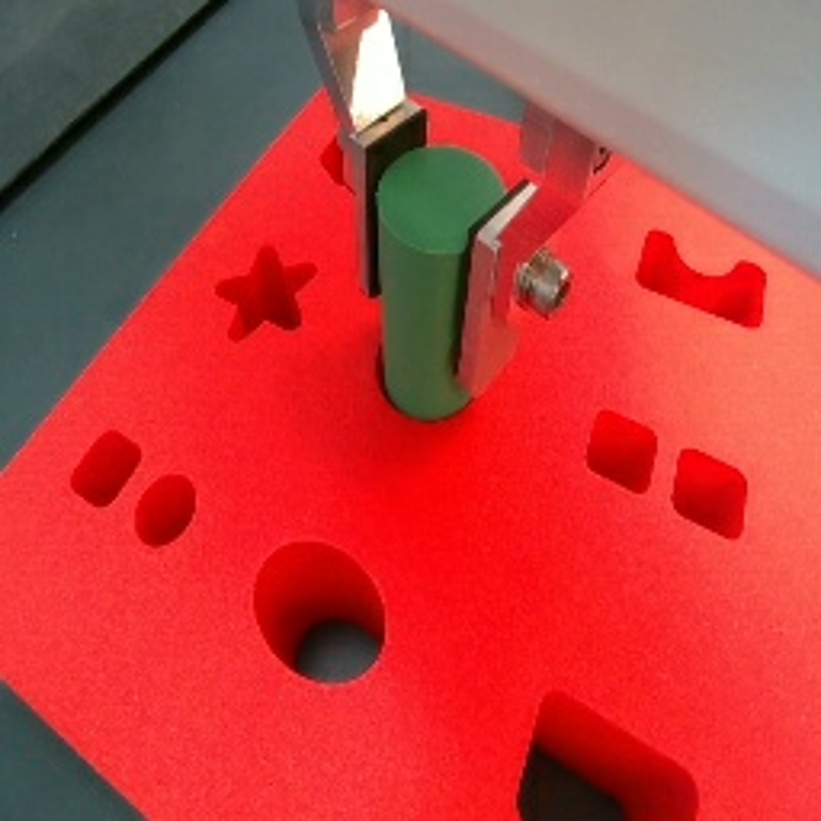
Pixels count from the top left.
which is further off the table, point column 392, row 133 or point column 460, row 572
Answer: point column 392, row 133
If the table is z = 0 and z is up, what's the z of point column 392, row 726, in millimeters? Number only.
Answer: 49
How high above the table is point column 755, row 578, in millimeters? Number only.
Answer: 49
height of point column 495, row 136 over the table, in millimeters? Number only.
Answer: 50
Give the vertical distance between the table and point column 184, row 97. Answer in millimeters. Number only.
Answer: 0
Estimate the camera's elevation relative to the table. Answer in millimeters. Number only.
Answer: 177
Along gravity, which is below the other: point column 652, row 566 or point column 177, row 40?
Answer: point column 177, row 40
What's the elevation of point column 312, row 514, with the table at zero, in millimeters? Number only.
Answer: 49
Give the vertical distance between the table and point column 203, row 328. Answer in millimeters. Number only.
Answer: 50
